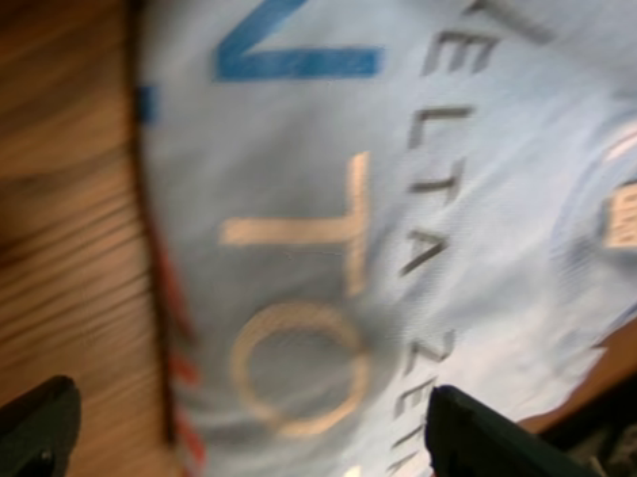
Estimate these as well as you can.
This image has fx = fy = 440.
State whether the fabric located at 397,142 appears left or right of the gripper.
right

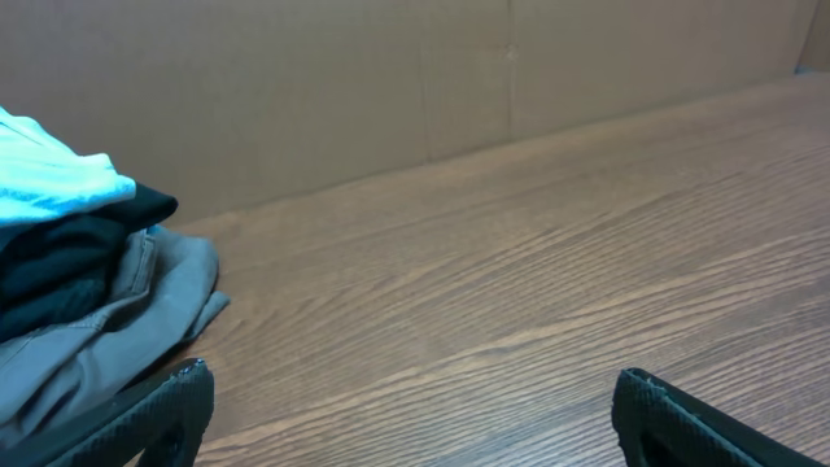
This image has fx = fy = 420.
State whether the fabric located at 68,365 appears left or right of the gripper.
left

